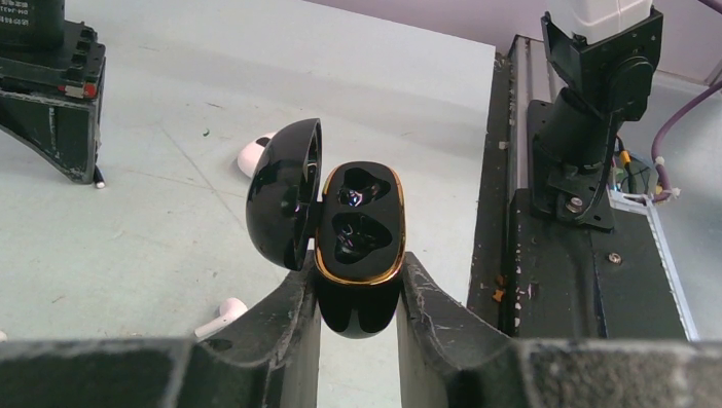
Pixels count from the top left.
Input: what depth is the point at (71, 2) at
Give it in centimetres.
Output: 56.8
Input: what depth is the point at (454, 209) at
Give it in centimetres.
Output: 37.2
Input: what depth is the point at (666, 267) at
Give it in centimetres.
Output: 34.4
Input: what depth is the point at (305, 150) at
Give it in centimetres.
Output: 11.1
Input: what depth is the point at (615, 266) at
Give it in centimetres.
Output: 33.6
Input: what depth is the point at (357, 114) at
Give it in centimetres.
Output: 46.1
